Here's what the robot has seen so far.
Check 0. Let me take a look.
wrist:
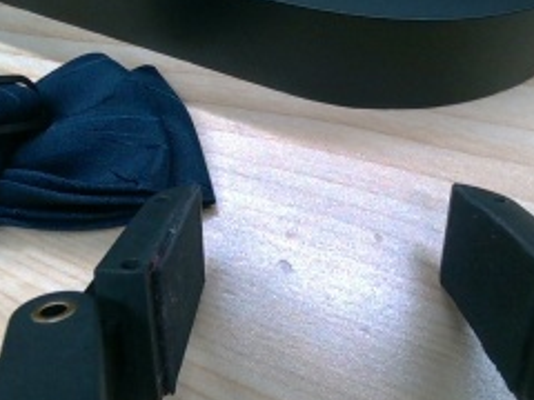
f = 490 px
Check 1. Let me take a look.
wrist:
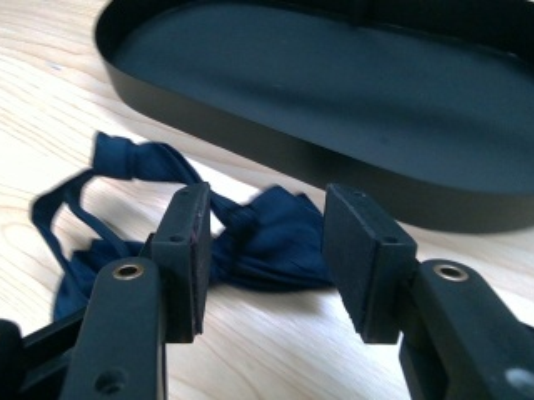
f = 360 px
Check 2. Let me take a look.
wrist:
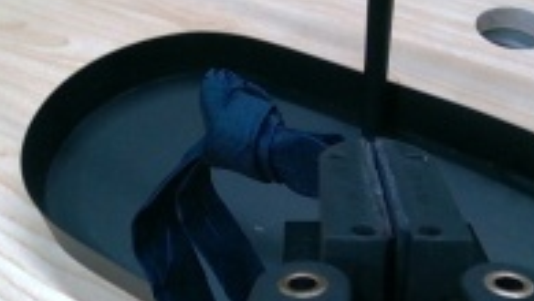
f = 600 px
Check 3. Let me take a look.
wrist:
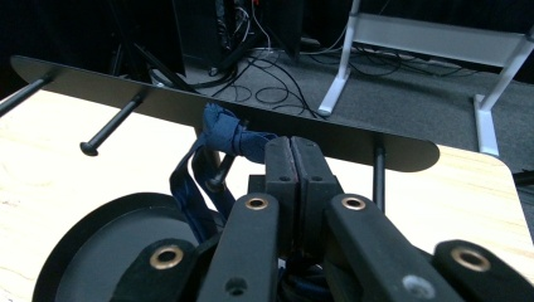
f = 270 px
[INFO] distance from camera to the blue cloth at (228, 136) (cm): 11
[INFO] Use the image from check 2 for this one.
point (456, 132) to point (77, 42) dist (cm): 26
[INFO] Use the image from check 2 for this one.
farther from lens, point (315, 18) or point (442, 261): point (315, 18)
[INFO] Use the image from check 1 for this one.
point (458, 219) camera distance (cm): 15
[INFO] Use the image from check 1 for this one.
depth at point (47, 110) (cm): 22
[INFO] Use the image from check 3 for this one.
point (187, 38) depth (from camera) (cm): 152
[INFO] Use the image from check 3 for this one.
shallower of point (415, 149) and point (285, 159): point (285, 159)
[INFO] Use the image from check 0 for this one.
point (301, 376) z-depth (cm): 10
